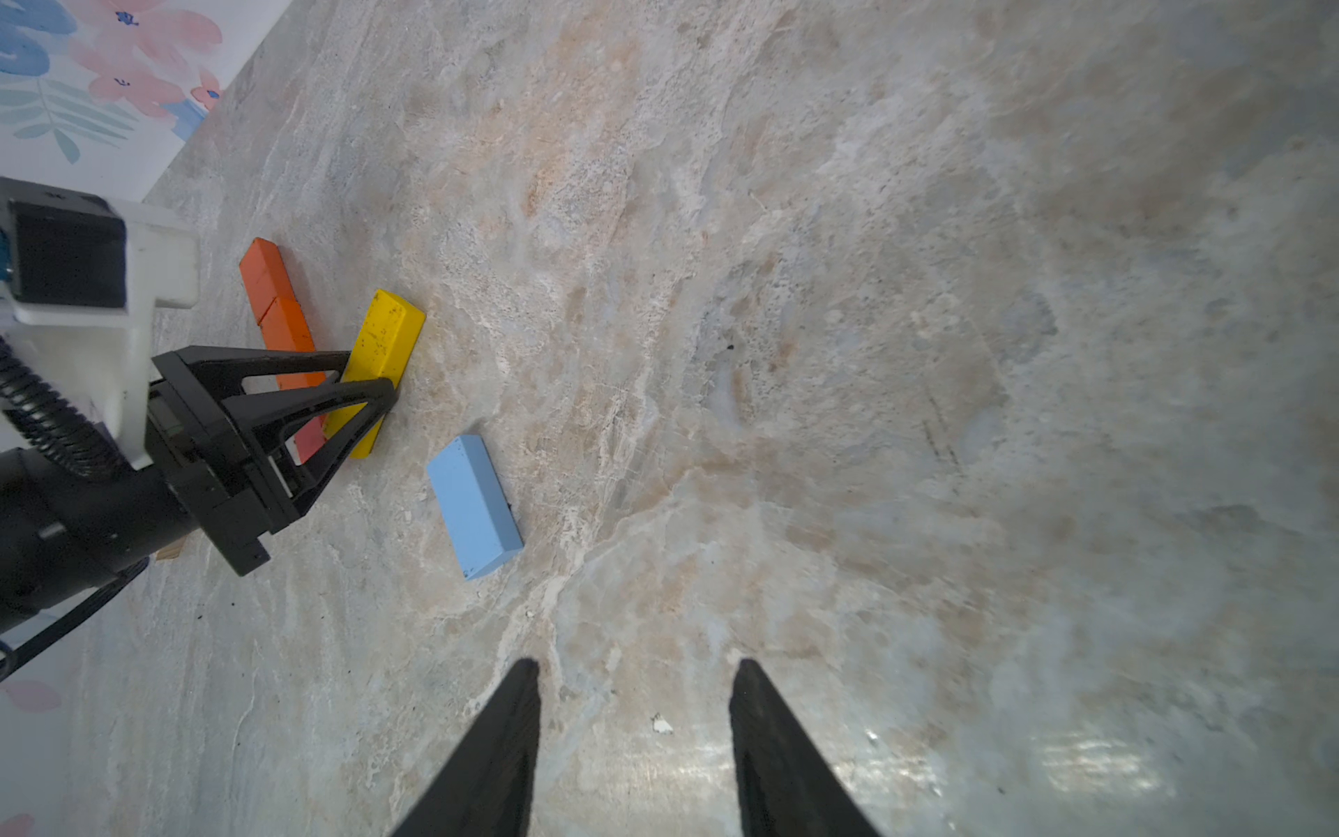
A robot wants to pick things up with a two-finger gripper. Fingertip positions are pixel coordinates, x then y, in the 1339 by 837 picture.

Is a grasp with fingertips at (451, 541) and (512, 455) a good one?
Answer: Yes

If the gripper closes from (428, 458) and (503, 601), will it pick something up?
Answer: Yes

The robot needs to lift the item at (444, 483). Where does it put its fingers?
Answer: [[435, 518], [532, 485]]

